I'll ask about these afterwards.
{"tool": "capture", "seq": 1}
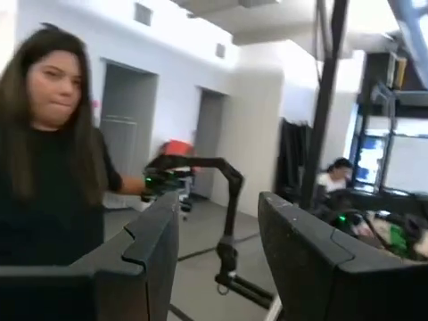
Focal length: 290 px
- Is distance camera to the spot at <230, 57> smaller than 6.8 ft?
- no
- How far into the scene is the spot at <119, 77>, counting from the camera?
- about 13.8 ft
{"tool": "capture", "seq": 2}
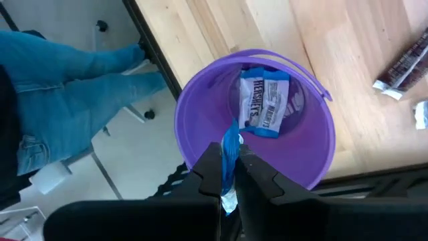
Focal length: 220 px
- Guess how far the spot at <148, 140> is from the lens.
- about 5.1 ft
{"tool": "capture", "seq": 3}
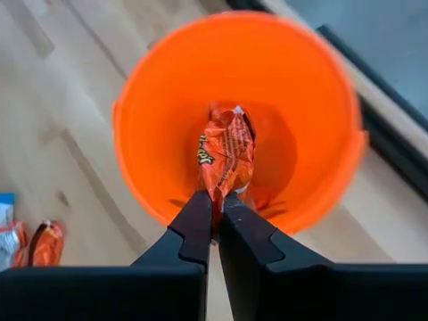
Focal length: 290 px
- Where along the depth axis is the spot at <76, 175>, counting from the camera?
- about 1.0 ft
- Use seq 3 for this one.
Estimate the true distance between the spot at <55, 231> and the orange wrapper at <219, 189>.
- about 0.9 ft
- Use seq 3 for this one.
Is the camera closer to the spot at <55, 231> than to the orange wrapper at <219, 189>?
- no
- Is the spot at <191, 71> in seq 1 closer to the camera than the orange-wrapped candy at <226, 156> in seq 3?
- no
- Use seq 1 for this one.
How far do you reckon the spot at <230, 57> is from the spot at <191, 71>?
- about 2.9 ft
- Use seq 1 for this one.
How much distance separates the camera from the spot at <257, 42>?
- about 15.4 ft
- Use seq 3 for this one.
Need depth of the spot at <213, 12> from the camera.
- about 1.0 ft
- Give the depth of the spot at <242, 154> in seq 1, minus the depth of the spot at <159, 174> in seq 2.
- 10.2 ft
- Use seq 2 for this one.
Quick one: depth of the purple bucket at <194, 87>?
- about 0.7 ft
